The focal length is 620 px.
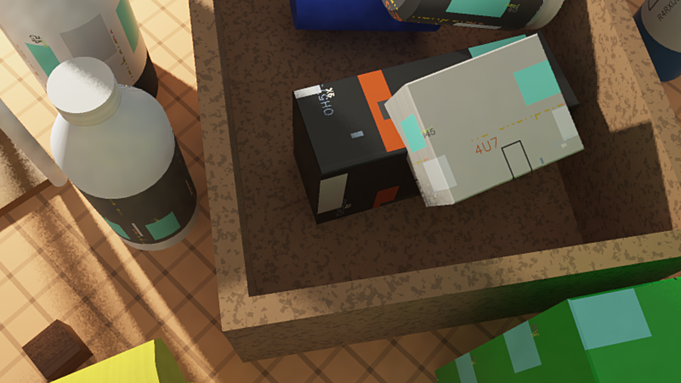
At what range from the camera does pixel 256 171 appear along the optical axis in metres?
0.445

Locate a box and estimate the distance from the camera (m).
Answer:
(483, 122), 0.322 m

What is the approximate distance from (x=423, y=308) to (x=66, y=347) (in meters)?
0.214

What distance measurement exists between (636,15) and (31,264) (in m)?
0.480

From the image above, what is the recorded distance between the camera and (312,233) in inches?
16.93

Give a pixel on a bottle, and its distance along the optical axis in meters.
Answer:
[122,154], 0.308 meters

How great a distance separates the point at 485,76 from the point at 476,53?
0.073 meters

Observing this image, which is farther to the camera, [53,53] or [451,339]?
[451,339]

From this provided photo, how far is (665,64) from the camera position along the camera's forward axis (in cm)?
47.9

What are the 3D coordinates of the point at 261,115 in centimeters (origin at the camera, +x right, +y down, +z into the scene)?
(-5.9, -5.7, 46.3)

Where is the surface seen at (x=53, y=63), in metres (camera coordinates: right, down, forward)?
(-0.171, -0.077, 0.369)

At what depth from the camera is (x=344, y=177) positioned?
14.47 inches

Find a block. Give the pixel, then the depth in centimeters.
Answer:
[57,351], 36.9 centimeters

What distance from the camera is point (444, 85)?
12.61 inches

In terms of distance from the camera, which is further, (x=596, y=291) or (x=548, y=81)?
(x=596, y=291)

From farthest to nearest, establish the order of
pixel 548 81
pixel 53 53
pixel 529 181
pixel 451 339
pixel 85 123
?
pixel 529 181, pixel 451 339, pixel 53 53, pixel 548 81, pixel 85 123

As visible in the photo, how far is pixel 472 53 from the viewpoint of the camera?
390 mm

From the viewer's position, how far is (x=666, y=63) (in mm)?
478

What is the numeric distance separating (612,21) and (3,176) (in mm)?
408

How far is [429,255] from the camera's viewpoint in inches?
16.92
